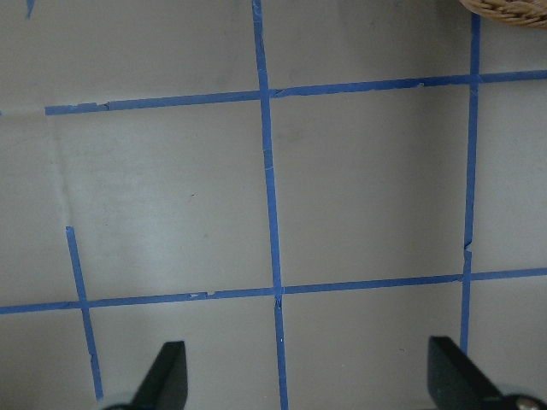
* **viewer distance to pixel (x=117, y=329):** 51.2 cm
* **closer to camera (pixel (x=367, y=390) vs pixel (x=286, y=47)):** pixel (x=286, y=47)
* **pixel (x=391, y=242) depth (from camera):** 48.9 cm
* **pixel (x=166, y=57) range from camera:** 43.8 cm
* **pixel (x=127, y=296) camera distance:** 50.2 cm
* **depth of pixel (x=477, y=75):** 44.6 cm
